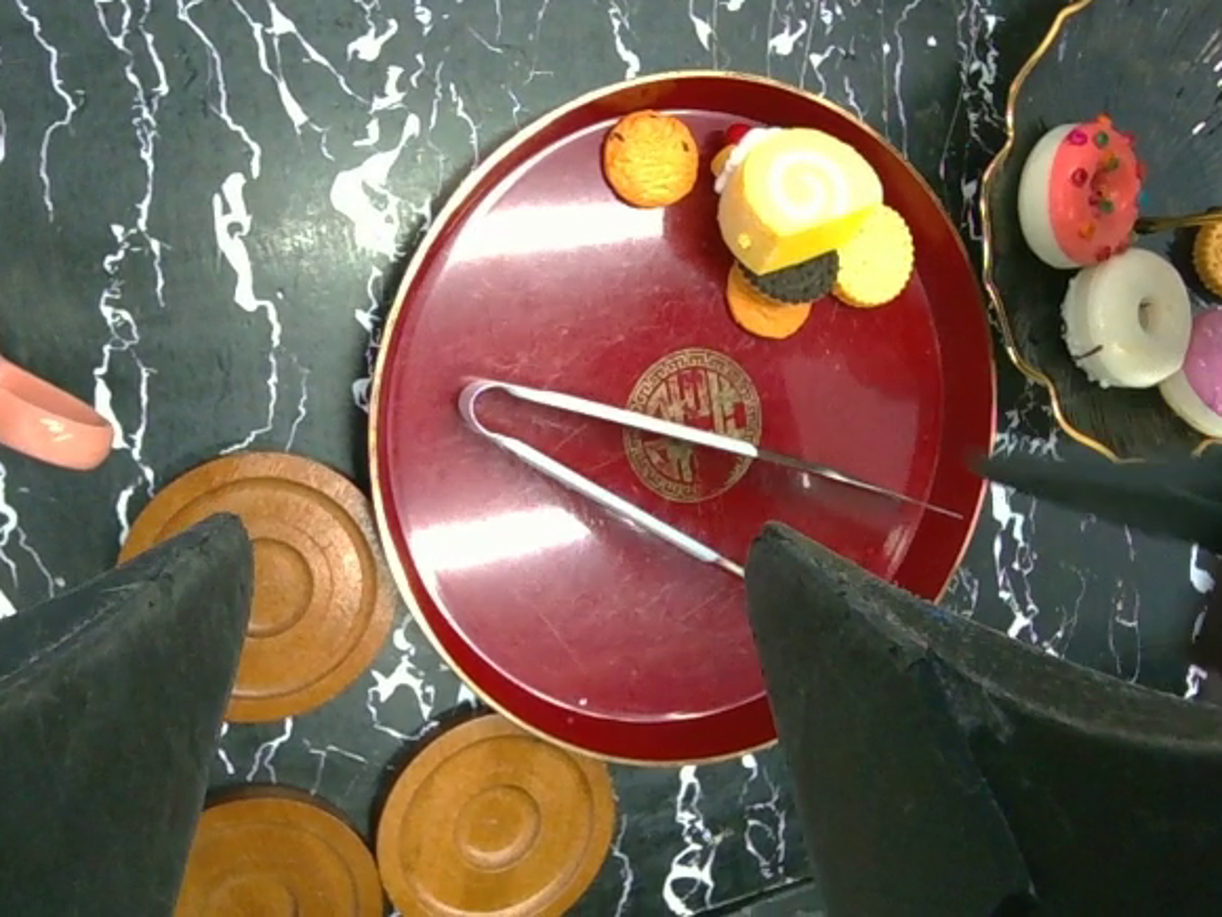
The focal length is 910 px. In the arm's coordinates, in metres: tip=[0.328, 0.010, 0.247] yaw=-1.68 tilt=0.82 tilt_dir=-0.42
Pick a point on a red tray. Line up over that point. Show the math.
Red tray: at (560, 295)
Where the gripper would land: (324, 408)
Gap right in the image ≈ 0.100 m
Gap up in the image ≈ 0.046 m
Image right, in the arm's axes = (cos(yaw), sin(yaw)) = (cos(-1.68), sin(-1.68)) = (-0.109, -0.994)
Image up, in the arm's axes = (-sin(yaw), cos(yaw)) = (0.994, -0.109)
Move = gap right · image right + gap up · image up = 0.100 · (-0.109, -0.994) + 0.046 · (0.994, -0.109) = (0.035, -0.104) m
Target = tip + move = (0.328, 0.010) + (0.035, -0.104) = (0.363, -0.094) m
Length of the move = √(0.035² + (-0.104)²) = 0.110 m
Already lined up (within 0.02 m)? 0.110 ≥ 0.02, so no
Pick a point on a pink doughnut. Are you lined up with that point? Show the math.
Pink doughnut: at (1086, 171)
Where the gripper would land: (324, 408)
Gap right in the image ≈ 0.342 m
Gap up in the image ≈ 0.106 m
Image right, in the arm's axes = (cos(yaw), sin(yaw)) = (cos(-1.68), sin(-1.68)) = (-0.109, -0.994)
Image up, in the arm's axes = (-sin(yaw), cos(yaw)) = (0.994, -0.109)
Move = gap right · image right + gap up · image up = 0.342 · (-0.109, -0.994) + 0.106 · (0.994, -0.109) = (0.068, -0.352) m
Target = tip + move = (0.328, 0.010) + (0.068, -0.352) = (0.396, -0.342) m
Length of the move = √(0.068² + (-0.352)²) = 0.359 m
Lined up (within 0.02 m)? 0.359 ≥ 0.02, so no
